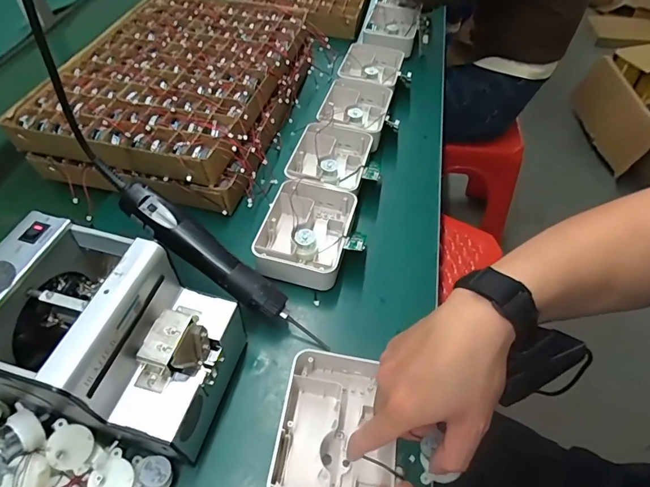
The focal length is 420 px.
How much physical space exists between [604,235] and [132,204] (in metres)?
0.419

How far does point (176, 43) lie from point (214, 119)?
0.214m

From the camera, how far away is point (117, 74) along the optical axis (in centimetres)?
58.9

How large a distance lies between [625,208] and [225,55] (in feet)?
1.807

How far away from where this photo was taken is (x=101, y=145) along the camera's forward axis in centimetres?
49.3

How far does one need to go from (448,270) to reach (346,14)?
543 mm

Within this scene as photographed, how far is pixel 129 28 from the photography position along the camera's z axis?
0.686 meters

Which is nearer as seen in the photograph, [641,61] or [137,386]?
[137,386]

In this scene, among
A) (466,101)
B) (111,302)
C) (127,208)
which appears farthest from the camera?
(466,101)

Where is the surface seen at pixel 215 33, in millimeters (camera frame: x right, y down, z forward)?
(-176, -338, 671)

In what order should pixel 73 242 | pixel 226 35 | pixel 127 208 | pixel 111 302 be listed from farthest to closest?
pixel 226 35 > pixel 127 208 > pixel 73 242 > pixel 111 302

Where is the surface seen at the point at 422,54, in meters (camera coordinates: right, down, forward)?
(0.191, -0.372, 0.819)

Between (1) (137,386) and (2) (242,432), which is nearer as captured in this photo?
(1) (137,386)

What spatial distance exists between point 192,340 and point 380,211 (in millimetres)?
322

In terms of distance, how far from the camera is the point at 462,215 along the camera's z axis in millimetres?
1523

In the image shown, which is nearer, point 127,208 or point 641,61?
point 127,208

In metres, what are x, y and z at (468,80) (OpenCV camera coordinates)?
(0.336, -0.381, 0.977)

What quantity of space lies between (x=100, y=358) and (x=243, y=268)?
16.5 cm

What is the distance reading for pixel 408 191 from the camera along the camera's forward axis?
0.611m

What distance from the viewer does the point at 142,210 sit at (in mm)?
416

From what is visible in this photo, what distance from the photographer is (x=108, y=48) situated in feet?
2.087

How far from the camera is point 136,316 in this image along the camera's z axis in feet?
1.039

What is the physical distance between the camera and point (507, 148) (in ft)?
3.414
